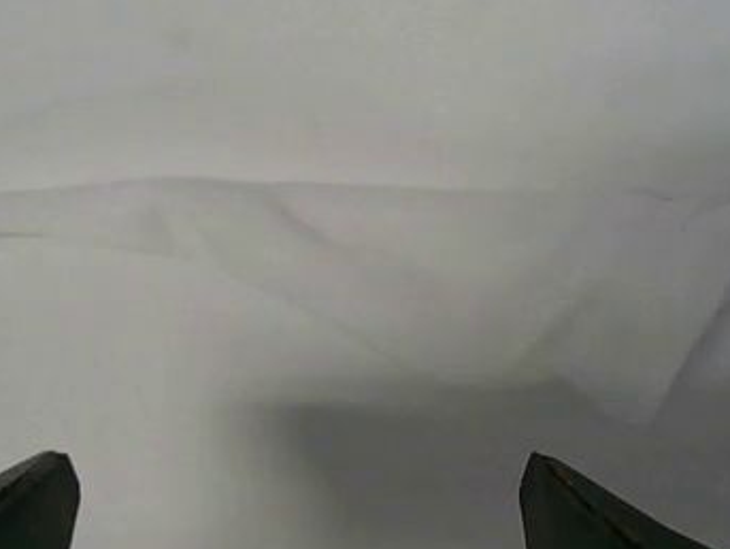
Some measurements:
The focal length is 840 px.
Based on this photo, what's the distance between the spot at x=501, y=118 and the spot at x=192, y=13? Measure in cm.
approximately 7.3 cm
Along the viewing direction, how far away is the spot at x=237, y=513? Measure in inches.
approximately 8.3 in
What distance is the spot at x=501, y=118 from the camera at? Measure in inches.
approximately 6.9 in
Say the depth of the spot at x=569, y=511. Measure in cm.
approximately 12.0 cm
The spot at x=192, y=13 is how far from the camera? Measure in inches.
approximately 7.6 in
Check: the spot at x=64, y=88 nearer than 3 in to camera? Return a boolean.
false
